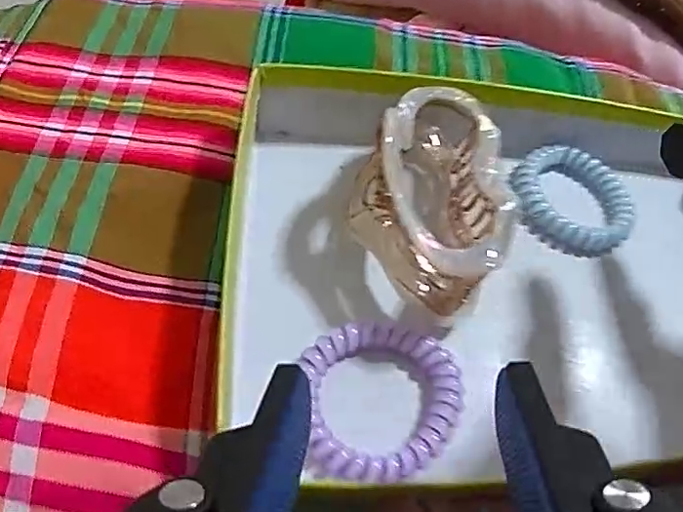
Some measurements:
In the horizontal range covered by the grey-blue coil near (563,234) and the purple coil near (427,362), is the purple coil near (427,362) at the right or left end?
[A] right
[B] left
[B] left
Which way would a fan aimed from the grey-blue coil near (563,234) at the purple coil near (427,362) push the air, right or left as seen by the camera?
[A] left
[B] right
[A] left
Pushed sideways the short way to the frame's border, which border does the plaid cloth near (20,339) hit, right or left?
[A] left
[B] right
[A] left
